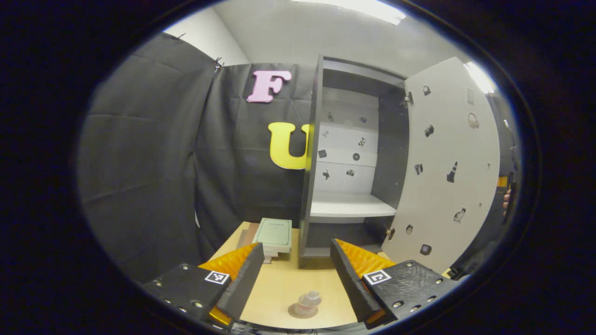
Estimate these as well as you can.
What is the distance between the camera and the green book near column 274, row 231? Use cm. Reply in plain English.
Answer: From where the picture was taken, the green book near column 274, row 231 is about 66.6 cm away.
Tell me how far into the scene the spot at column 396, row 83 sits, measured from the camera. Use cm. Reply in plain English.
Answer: In this image, the depth of the spot at column 396, row 83 is roughly 41.4 cm.
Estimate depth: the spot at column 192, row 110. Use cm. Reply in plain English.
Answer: The spot at column 192, row 110 sits 72.6 cm from the camera.
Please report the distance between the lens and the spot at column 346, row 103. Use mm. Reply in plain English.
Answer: From where the picture was taken, the spot at column 346, row 103 is about 695 mm away.
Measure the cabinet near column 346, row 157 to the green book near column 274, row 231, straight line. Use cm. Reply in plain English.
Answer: Between the cabinet near column 346, row 157 and the green book near column 274, row 231, the distance is 55.7 cm.
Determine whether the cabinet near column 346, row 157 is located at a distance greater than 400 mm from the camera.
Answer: Yes.
